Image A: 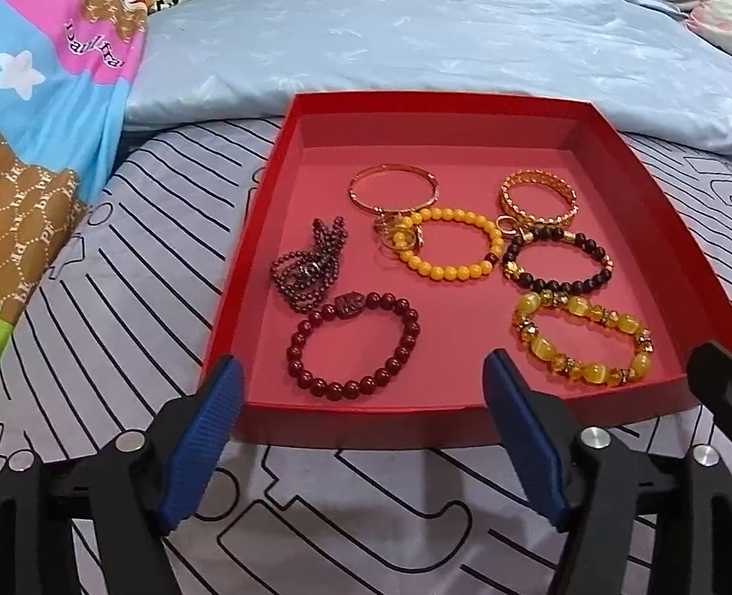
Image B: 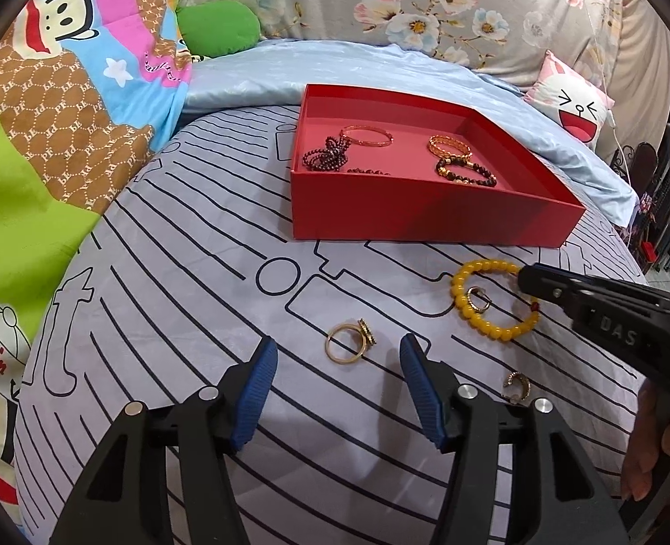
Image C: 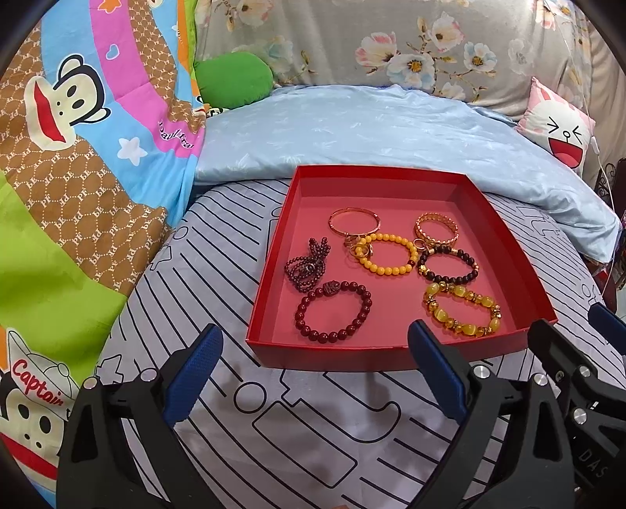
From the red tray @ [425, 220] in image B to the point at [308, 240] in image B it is 7.5 centimeters.
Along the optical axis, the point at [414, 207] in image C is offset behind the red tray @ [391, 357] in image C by 16.5 centimeters.
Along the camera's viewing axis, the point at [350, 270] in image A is 23.5 centimeters out.
